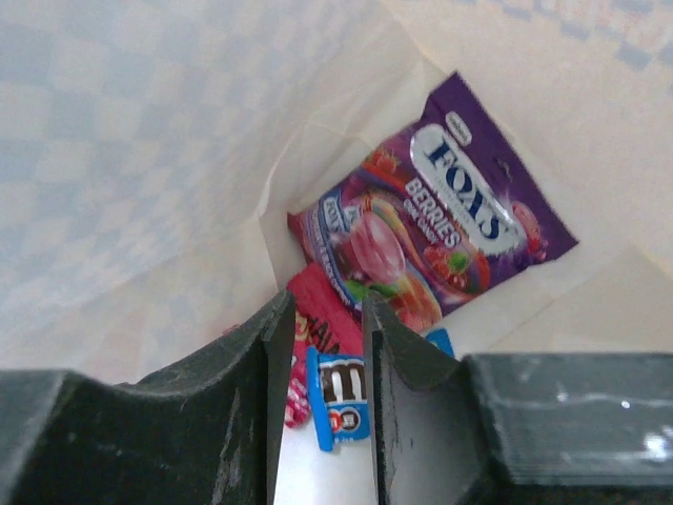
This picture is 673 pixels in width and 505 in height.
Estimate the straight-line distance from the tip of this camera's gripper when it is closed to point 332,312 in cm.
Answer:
13.7

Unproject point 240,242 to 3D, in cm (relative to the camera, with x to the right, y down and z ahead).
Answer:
(-7.9, -0.5, 31.5)

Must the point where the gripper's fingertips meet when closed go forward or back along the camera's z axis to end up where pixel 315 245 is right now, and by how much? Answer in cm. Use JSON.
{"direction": "forward", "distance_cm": 15.2}

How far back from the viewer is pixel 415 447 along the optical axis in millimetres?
68

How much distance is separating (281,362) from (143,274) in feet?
0.701

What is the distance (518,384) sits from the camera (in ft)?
0.124

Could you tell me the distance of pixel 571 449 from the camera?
0.031 metres

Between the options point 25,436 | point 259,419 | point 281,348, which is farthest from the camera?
point 281,348

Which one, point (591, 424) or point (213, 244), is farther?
point (213, 244)

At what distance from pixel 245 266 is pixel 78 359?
0.121 meters

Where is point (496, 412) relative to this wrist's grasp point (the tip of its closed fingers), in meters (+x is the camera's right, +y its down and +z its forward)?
(0.018, -0.001, -0.110)

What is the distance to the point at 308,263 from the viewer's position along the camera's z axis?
308mm

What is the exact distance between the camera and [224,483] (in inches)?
2.76

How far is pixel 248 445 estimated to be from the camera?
0.256ft

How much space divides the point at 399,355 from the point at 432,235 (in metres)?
0.213

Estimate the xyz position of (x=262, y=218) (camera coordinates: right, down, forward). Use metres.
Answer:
(-0.065, -0.025, 0.328)

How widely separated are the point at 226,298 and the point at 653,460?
288 mm

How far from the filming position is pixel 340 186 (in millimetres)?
302

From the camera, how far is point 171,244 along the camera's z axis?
1.005ft

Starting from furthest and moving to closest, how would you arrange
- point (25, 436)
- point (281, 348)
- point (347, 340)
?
point (347, 340) → point (281, 348) → point (25, 436)

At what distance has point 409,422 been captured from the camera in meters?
0.073

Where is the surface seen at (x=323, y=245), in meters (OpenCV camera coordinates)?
(-0.015, -0.003, 0.300)

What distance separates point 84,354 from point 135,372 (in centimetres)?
3.4

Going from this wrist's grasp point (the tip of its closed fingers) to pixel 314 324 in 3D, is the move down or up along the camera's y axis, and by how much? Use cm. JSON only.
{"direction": "down", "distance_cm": 3.3}

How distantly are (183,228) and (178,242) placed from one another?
0.036 feet

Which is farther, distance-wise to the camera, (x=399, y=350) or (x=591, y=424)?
(x=399, y=350)

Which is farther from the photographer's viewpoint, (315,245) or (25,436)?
(315,245)
